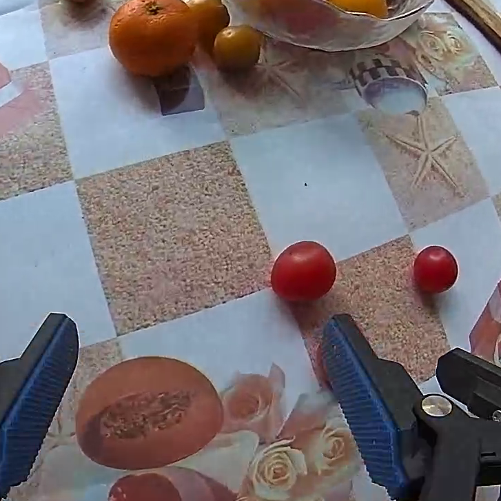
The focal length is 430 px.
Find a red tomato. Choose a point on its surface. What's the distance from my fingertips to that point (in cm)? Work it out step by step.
Where the fingertips would meet: at (198, 319), depth ≈ 13.1 cm
Red tomato: at (304, 273), depth ≈ 14.5 cm
Forward = object depth − fingertip depth = 14.5 − 13.1 = 1.4 cm
Right of the fingertips ≈ 3.7 cm
Down from the fingertips ≈ -1.2 cm
Total distance = √(forward² + right² + down²) = √(1.4² + 3.7² + (-1.2)²) = 4.1 cm
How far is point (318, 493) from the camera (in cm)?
13.4
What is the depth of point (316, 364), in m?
0.15
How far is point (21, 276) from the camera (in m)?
0.15
